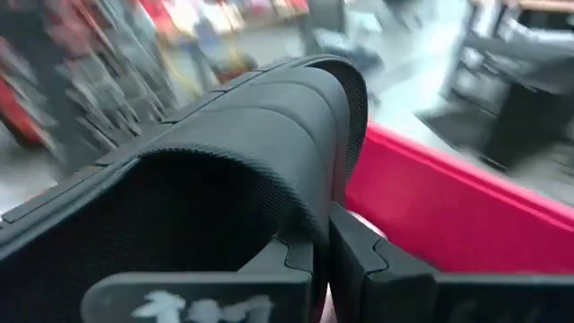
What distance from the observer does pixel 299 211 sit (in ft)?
0.257

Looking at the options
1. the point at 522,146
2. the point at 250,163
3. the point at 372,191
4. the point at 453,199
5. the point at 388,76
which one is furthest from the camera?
the point at 388,76

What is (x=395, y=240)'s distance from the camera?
0.501m

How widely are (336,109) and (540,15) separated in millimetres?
2656

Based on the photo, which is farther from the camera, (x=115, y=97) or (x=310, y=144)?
(x=115, y=97)

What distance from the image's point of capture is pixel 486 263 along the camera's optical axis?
1.264 feet

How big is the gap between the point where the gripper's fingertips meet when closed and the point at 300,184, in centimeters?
3.3

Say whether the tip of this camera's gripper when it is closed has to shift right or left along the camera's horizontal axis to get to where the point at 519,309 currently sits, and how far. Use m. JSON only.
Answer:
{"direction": "right", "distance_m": 0.017}

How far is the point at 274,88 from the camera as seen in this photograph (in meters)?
0.118

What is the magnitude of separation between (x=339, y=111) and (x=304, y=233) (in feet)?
0.230

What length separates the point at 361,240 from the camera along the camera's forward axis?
7.2cm

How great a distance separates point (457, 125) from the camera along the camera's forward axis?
7.709 feet

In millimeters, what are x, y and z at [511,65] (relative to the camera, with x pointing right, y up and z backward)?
(1646, 714, -2118)

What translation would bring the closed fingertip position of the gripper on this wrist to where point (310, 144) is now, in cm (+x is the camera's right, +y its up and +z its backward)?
(-0.3, 2.4, 1.3)

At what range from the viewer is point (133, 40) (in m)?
1.782

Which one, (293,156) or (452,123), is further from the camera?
(452,123)

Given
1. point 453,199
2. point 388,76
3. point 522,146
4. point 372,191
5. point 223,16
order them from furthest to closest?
point 388,76 → point 223,16 → point 522,146 → point 372,191 → point 453,199

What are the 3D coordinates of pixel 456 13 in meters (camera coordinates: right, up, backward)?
(2.301, 2.042, -3.920)

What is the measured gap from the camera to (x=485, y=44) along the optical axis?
2.152 metres

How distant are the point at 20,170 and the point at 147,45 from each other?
131.6 centimetres

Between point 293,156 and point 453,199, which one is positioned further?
point 453,199

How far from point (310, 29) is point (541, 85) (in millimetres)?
1500

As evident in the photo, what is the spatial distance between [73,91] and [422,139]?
7.820ft

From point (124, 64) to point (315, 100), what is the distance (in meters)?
2.064

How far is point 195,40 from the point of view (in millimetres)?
2013

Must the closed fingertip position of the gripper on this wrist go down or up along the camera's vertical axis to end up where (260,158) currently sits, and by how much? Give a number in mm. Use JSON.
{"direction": "up", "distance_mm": 20}

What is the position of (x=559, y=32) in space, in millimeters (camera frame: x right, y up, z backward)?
(1852, 890, -1974)
